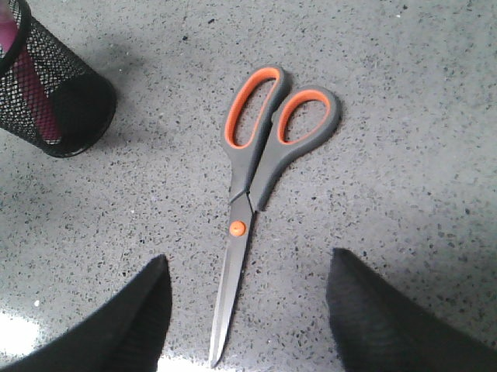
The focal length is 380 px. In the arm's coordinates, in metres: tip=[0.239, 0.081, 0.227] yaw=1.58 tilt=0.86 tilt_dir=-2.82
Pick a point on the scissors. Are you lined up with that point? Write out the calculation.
Scissors: pixel (259, 160)
Spot straight below the gripper: (322, 315)
Offset right in the picture ≈ -0.030 m
Offset up in the picture ≈ 0.098 m
Picture right, in the arm's axes = (cos(yaw), sin(yaw)) = (cos(1.58), sin(1.58)) = (-0.009, 1.000)
Picture up, in the arm's axes = (-sin(yaw), cos(yaw)) = (-1.000, -0.009)
Move = offset right × picture right + offset up × picture up = -0.030 × (-0.009, 1.000) + 0.098 × (-1.000, -0.009) = (-0.098, -0.031) m
Target = tip + move = (0.239, 0.081) + (-0.098, -0.031) = (0.141, 0.050) m
Length of the move = √((-0.098)² + (-0.031)²) = 0.103 m
Lined up (within 0.02 m)? 0.103 ≥ 0.02, so no
